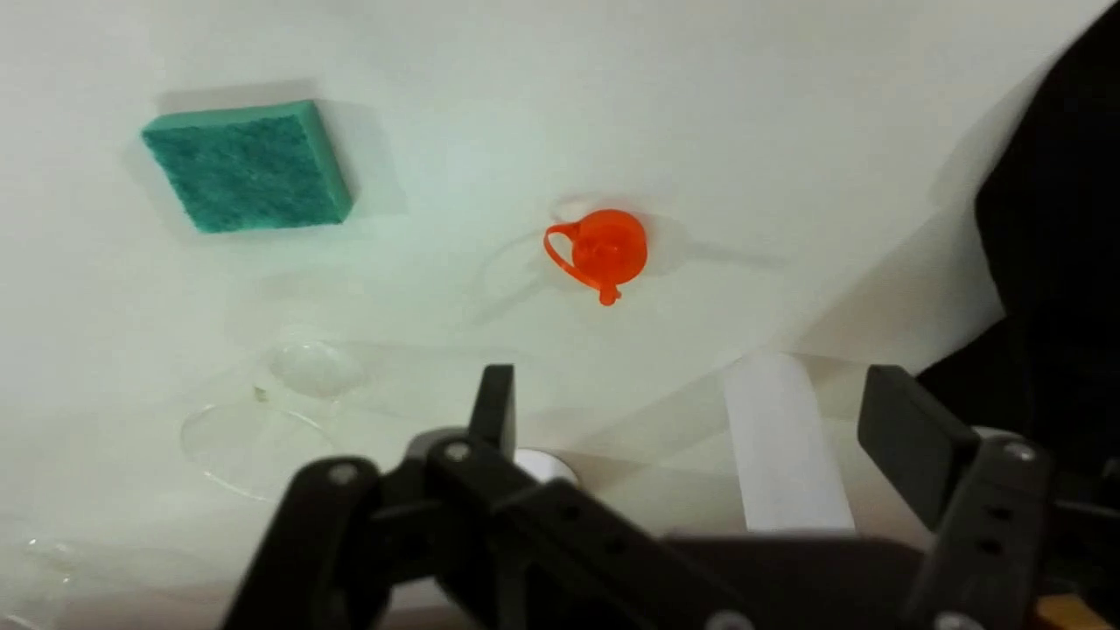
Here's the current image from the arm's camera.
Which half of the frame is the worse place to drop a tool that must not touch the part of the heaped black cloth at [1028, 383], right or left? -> right
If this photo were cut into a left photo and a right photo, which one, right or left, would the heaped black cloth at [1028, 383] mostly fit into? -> right
